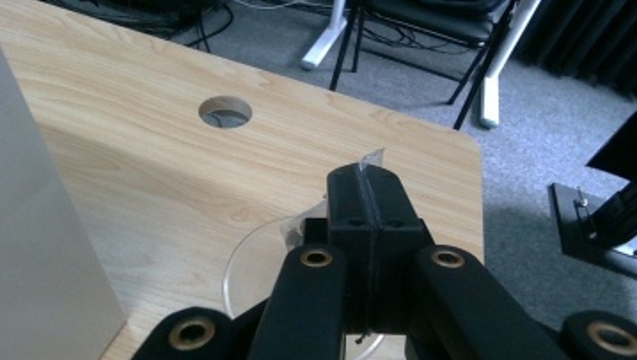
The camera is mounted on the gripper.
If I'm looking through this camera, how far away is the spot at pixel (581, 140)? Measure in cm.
~154.4 centimeters

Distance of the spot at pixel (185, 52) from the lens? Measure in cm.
~42.7 centimeters

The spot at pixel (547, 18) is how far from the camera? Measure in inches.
~70.0 inches

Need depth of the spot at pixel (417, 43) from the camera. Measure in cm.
~185.5 centimeters

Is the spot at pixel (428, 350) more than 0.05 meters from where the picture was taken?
yes

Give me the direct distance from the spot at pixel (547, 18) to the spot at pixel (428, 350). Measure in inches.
~84.5 inches

